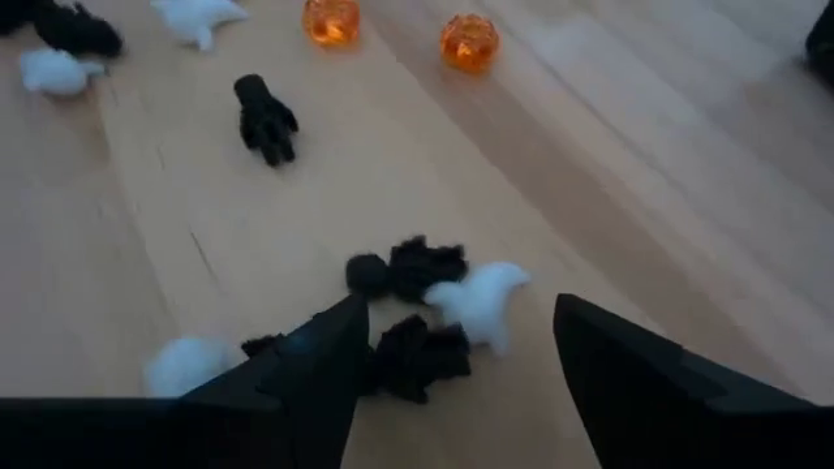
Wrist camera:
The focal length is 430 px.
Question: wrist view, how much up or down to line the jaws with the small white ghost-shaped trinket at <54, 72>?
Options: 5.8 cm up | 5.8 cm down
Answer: 5.8 cm up

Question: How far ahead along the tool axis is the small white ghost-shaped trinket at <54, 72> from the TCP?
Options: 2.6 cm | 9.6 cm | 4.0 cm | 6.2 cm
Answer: 6.2 cm

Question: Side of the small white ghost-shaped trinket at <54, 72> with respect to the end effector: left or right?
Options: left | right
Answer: left

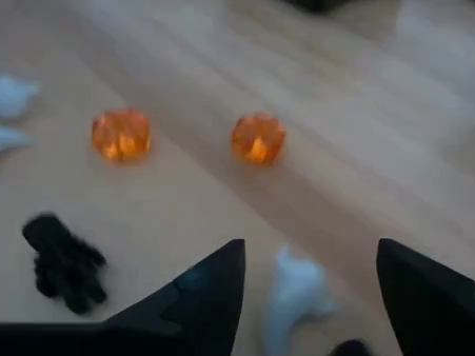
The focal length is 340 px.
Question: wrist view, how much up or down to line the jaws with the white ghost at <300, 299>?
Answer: 1.6 cm down.

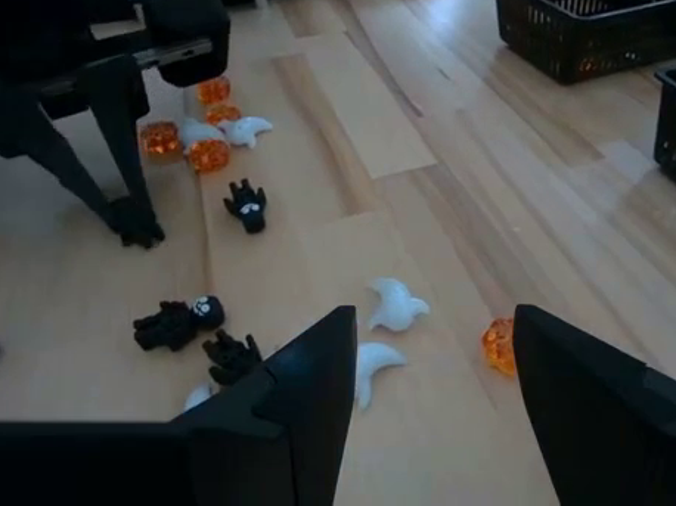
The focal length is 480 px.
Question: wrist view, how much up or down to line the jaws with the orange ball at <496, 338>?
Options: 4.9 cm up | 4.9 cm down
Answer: 4.9 cm down

